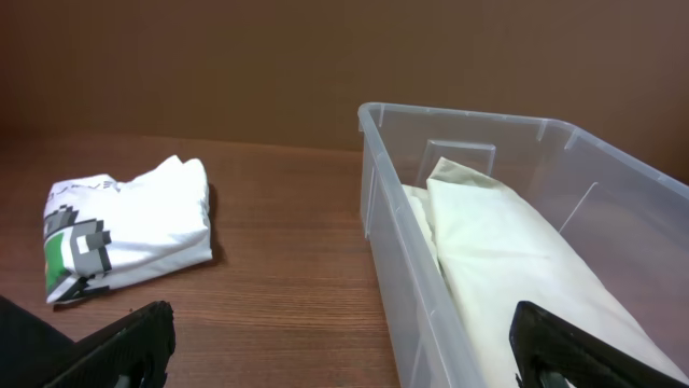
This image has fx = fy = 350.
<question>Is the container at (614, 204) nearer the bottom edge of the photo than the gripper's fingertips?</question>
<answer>No</answer>
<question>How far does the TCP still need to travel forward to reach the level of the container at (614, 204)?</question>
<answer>24.1 cm</answer>
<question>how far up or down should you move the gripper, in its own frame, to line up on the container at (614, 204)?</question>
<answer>9.0 cm down</answer>
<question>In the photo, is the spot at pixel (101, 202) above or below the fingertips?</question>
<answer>Above</answer>
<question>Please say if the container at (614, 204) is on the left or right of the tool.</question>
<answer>Right</answer>
